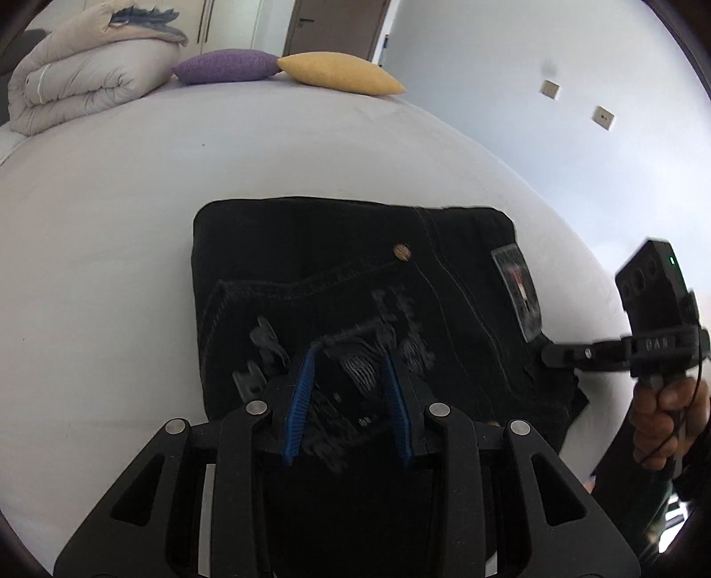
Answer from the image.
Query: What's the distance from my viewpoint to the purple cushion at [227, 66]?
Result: 0.668 meters.
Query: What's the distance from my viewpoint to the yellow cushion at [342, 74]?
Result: 0.715 meters.
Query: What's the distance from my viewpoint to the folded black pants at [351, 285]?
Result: 0.168 meters.
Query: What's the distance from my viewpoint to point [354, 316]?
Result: 0.156 meters.
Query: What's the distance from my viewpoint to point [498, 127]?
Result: 1.392 meters.
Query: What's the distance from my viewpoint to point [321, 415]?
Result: 0.124 meters.
